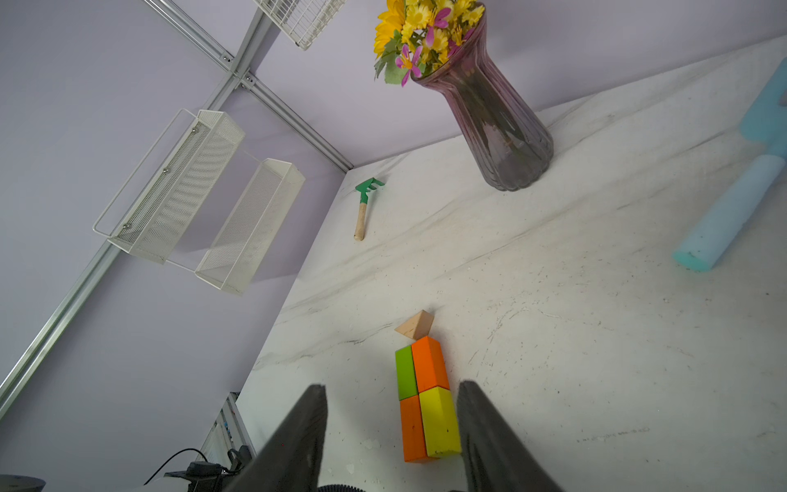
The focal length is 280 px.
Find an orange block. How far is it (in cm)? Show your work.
Pixel: (427, 352)
Edges: (414, 367), (444, 361)
Span in the image = √((444 - 414)² + (367 - 361)²) = 31 px
True span ≈ 3.9 cm
Depth = focal length × true span / span in the image = 280 × 3.9 / 31 = 35.2 cm
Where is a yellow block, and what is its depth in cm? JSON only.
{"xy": [438, 414], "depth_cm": 31.3}
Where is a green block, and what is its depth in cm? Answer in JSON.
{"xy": [406, 367], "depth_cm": 37.2}
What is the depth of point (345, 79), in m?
0.628
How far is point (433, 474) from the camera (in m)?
0.316
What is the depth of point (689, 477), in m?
0.199
